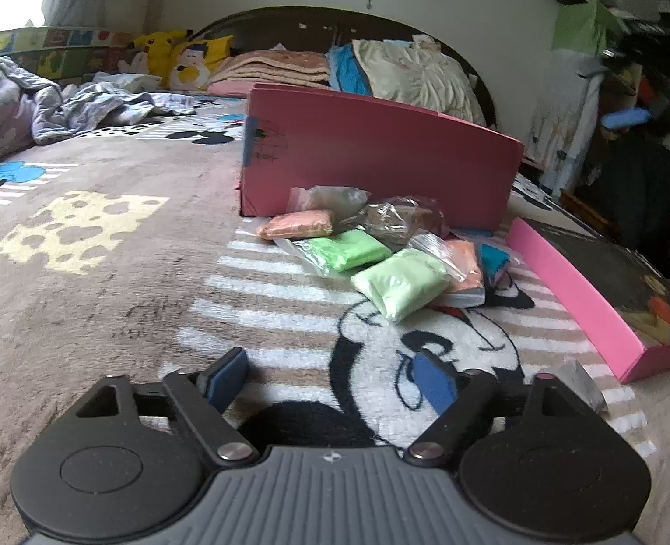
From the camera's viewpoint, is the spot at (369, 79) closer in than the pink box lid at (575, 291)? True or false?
False
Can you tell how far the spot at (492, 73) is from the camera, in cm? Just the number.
151.8
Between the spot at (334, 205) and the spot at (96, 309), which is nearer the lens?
spot at (96, 309)
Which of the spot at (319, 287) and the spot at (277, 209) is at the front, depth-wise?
spot at (319, 287)
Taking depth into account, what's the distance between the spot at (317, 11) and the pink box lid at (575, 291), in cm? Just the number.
187.3
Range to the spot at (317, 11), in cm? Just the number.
137.0
